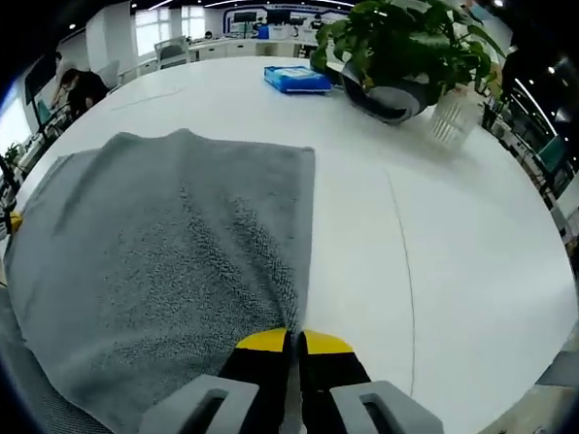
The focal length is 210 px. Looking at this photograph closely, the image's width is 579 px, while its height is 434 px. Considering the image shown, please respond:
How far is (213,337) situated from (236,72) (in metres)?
0.684

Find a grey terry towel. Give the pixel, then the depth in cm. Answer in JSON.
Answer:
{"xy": [166, 248], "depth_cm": 12.7}

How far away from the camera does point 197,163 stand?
0.598 feet

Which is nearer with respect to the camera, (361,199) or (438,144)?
(361,199)

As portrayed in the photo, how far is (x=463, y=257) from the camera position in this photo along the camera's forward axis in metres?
0.155

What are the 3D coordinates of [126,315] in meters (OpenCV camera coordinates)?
(-0.111, 0.064, 0.093)

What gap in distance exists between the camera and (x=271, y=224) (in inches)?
5.89

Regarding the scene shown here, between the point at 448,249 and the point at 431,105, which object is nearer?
the point at 448,249

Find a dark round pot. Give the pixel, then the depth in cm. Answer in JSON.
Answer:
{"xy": [390, 97], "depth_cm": 29.0}

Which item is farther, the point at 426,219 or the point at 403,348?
the point at 426,219

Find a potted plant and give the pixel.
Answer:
(399, 44)

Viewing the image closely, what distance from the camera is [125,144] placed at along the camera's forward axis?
0.215m

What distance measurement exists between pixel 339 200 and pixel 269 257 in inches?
3.59

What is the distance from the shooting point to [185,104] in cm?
33.5

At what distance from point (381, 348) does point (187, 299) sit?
13.2 centimetres

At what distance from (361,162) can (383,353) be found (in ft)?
0.663

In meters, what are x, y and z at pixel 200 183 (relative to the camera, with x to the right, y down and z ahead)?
(-0.078, -0.031, 0.166)

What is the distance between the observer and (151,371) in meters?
0.076

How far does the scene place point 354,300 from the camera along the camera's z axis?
0.129 m

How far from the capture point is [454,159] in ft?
0.940

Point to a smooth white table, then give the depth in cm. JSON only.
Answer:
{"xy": [438, 238], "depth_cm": 16.8}
